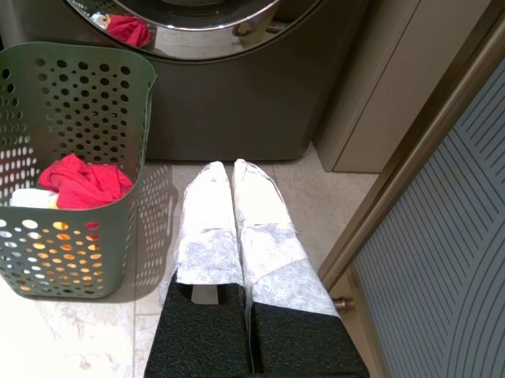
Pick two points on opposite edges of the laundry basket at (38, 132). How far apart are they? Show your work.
True size: about 45.0 cm
Edge pixels: (20, 295), (49, 42)
Apparent size = sqrt((49 - 20)^2 + (295 - 42)^2) = 255 px
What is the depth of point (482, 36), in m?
0.379
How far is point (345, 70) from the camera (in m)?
0.920
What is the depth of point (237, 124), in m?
0.930
